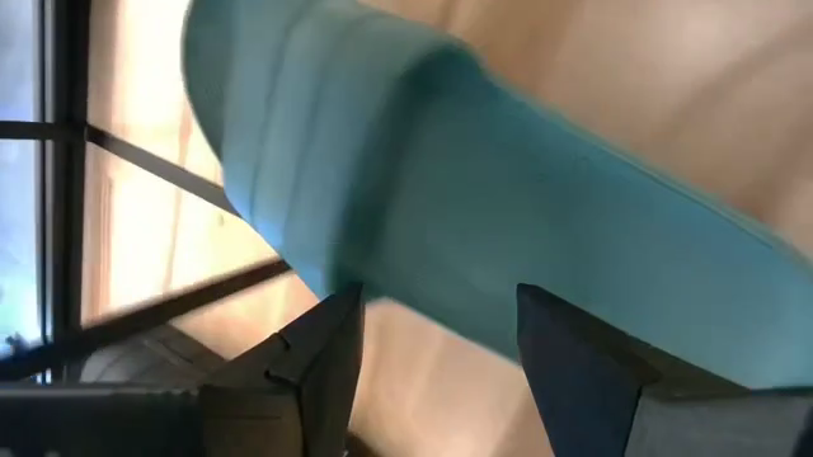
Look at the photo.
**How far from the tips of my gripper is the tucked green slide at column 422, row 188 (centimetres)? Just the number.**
6.7

